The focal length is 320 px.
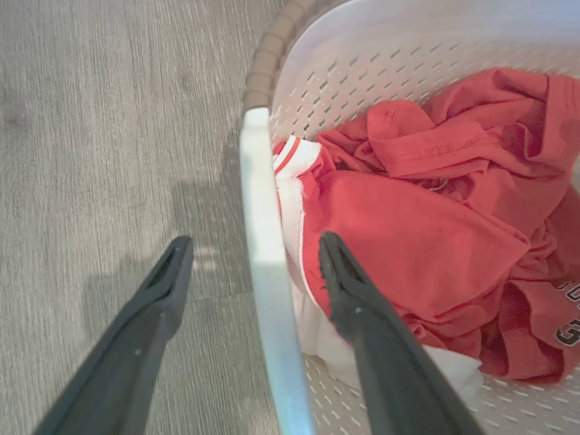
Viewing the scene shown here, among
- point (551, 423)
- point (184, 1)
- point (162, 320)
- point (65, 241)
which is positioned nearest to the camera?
point (162, 320)

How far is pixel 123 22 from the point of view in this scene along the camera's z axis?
0.256 meters

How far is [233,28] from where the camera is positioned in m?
0.276

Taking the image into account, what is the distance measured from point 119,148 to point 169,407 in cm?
20.8

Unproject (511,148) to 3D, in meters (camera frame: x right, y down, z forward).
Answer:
(0.152, -0.048, 0.223)

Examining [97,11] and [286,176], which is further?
[97,11]

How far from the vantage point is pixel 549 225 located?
10.15 inches

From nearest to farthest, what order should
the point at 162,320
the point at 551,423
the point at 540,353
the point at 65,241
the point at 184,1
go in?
1. the point at 162,320
2. the point at 551,423
3. the point at 540,353
4. the point at 65,241
5. the point at 184,1

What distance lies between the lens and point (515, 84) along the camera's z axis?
221 millimetres

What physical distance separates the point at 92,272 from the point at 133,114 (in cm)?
13.2

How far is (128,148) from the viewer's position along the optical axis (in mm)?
248

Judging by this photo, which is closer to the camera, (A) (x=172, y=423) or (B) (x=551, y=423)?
(B) (x=551, y=423)

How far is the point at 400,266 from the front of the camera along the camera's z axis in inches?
8.42

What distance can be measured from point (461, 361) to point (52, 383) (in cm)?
28.6

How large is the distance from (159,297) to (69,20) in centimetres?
30.4

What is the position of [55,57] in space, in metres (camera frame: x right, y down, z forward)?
(-0.199, -0.136, 0.242)

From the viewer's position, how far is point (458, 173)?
21.8 cm

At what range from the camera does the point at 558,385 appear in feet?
0.654

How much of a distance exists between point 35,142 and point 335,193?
0.790ft

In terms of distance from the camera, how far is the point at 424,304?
0.212 meters

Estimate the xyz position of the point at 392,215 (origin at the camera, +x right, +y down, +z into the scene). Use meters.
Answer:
(0.069, -0.002, 0.218)

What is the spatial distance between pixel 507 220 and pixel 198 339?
0.242 m

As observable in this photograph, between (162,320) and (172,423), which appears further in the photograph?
(172,423)
